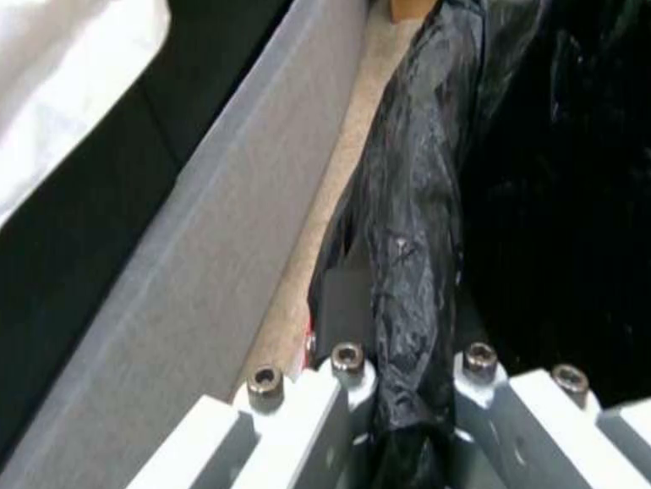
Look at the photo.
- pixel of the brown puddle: brown puddle not visible
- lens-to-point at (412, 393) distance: 9 cm
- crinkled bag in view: Y
